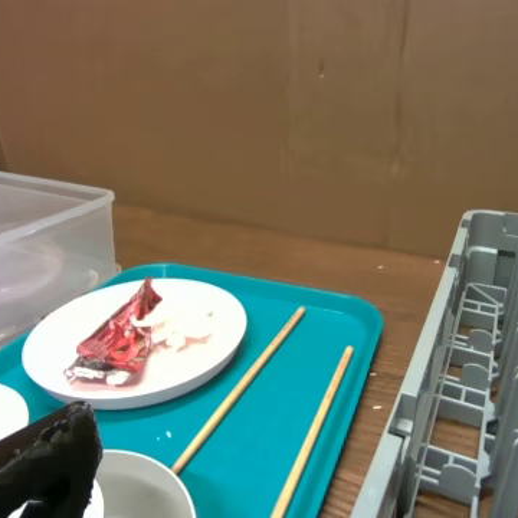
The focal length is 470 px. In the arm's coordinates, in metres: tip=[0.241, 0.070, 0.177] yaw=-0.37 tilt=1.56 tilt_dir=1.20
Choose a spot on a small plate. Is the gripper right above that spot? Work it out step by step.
Small plate: at (182, 367)
Going straight down, the gripper lands: below the picture
Gap right in the picture ≈ -0.111 m
Gap up in the picture ≈ 0.242 m
Picture right, in the arm's axes = (cos(yaw), sin(yaw)) = (cos(-0.37), sin(-0.37)) = (0.932, -0.362)
Picture up, in the arm's axes = (-sin(yaw), cos(yaw)) = (0.362, 0.932)
Move = gap right · picture right + gap up · picture up = -0.111 · (0.932, -0.362) + 0.242 · (0.362, 0.932) = (-0.016, 0.266) m
Target = tip + move = (0.241, 0.070) + (-0.016, 0.266) = (0.225, 0.336) m
Length of the move = √((-0.016)² + 0.266²) = 0.266 m
Lined up (within 0.02 m)? 0.266 ≥ 0.02, so no
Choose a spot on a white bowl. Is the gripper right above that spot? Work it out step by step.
White bowl: at (143, 488)
Going straight down, the gripper lands: below the picture
Gap right in the picture ≈ -0.092 m
Gap up in the picture ≈ 0.105 m
Picture right, in the arm's axes = (cos(yaw), sin(yaw)) = (cos(-0.37), sin(-0.37)) = (0.932, -0.362)
Picture up, in the arm's axes = (-sin(yaw), cos(yaw)) = (0.362, 0.932)
Move = gap right · picture right + gap up · picture up = -0.092 · (0.932, -0.362) + 0.105 · (0.362, 0.932) = (-0.048, 0.131) m
Target = tip + move = (0.241, 0.070) + (-0.048, 0.131) = (0.193, 0.201) m
Length of the move = √((-0.048)² + 0.131²) = 0.140 m
Lined up (within 0.02 m)? 0.140 ≥ 0.02, so no
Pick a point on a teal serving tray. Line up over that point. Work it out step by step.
Teal serving tray: at (235, 474)
Going straight down, the gripper lands: below the picture
Gap right in the picture ≈ -0.050 m
Gap up in the picture ≈ 0.142 m
Picture right, in the arm's axes = (cos(yaw), sin(yaw)) = (cos(-0.37), sin(-0.37)) = (0.932, -0.362)
Picture up, in the arm's axes = (-sin(yaw), cos(yaw)) = (0.362, 0.932)
Move = gap right · picture right + gap up · picture up = -0.050 · (0.932, -0.362) + 0.142 · (0.362, 0.932) = (0.005, 0.150) m
Target = tip + move = (0.241, 0.070) + (0.005, 0.150) = (0.246, 0.220) m
Length of the move = √(0.005² + 0.150²) = 0.150 m
Already lined up (within 0.02 m)? 0.150 ≥ 0.02, so no
